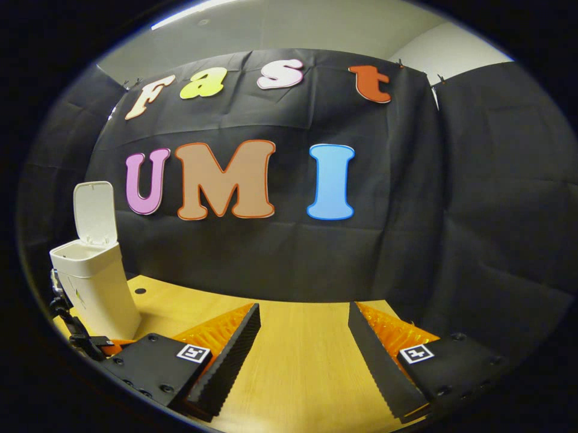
Based on this photo, what's the distance between the point at (424, 255) and the point at (352, 163) in inches?
=> Approx. 20.1 in
Can you tell me whether the point at (306, 366) or the point at (424, 255) is closer to the camera?
=> The point at (306, 366)
Tell me the distance from the camera to the point at (352, 163). Answer in inches.
=> Approx. 25.7 in
What depth does the camera see the point at (312, 158) at in inches?
=> Approx. 25.9 in
Estimate the camera's range to the point at (204, 151). Answer in inches.
=> Approx. 26.0 in
